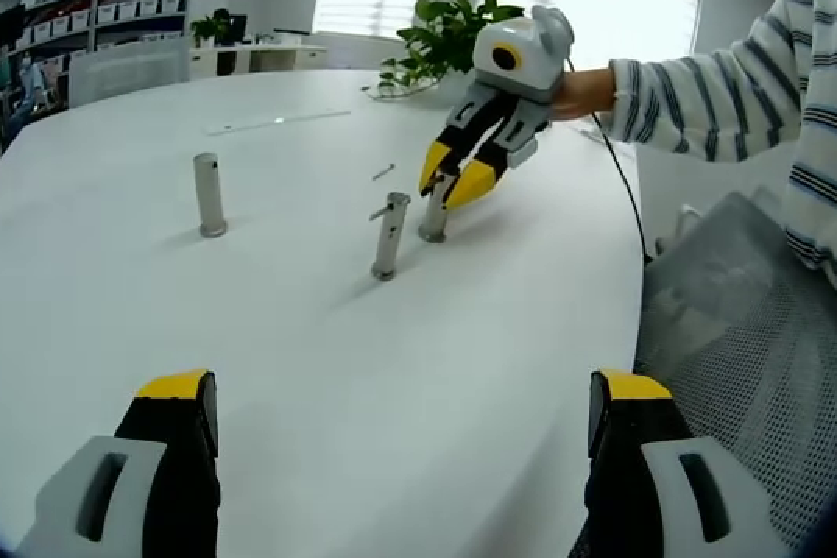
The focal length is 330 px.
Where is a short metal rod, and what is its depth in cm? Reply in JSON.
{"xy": [435, 217], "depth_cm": 27.5}
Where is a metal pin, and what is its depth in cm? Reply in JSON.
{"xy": [208, 164], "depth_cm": 20.6}
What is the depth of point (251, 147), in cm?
39.9
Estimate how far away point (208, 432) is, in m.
0.073
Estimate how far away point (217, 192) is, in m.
0.224
